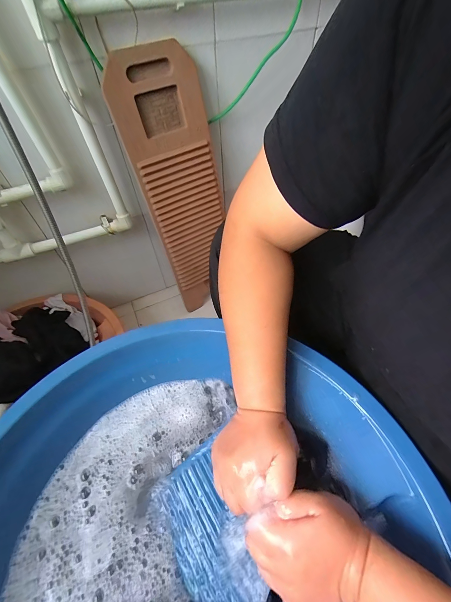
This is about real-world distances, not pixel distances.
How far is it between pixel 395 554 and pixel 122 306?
90.6cm

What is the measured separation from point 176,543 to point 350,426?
0.776 ft

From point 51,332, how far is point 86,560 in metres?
0.491

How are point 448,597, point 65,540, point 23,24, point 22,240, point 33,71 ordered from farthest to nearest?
1. point 22,240
2. point 33,71
3. point 23,24
4. point 65,540
5. point 448,597

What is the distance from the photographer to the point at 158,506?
1.070 ft

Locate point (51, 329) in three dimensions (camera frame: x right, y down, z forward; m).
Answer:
(-0.424, 0.069, 0.651)

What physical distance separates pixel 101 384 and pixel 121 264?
1.815 feet

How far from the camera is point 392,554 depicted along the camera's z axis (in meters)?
0.206

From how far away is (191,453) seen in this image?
1.155 feet

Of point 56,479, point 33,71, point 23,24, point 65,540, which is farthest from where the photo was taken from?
point 33,71

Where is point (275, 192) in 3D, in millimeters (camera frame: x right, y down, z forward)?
(47, -103, 253)

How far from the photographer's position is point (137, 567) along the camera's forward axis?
0.957 ft

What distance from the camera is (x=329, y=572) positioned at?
0.691ft

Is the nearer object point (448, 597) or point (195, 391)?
point (448, 597)

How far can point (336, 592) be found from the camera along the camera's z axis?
0.691ft

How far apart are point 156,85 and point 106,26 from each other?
0.106 metres

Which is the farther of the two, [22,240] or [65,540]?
[22,240]

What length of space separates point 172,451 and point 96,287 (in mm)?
661

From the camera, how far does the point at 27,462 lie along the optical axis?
1.068ft

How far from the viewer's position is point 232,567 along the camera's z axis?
10.88 inches

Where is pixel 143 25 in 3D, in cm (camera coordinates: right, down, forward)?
(-14.1, -47.1, 45.8)

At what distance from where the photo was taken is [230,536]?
0.286m

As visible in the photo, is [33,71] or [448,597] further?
[33,71]
